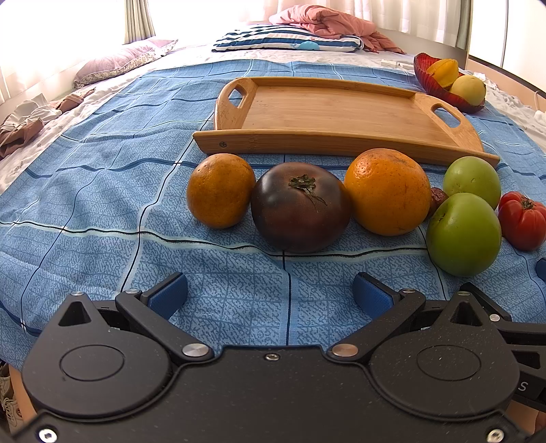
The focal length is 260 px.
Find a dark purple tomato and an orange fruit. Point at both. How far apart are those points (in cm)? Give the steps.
Dark purple tomato: pixel (300, 205), depth: about 14.8 cm
Orange fruit: pixel (387, 185), depth: about 15.1 cm
Offset in the image plane: about 5.9 cm
Depth offset = 15.1 - 14.8 = 0.3 cm
Total distance = sqrt(offset in the image plane^2 + depth offset^2) = sqrt(5.9^2 + 0.3^2) = 5.9 cm
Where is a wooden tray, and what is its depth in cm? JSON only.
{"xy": [281, 114], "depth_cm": 33.2}
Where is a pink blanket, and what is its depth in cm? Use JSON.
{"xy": [325, 22], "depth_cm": 92.1}
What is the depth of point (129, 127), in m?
0.35
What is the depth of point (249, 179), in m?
0.17
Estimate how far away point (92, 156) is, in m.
0.30
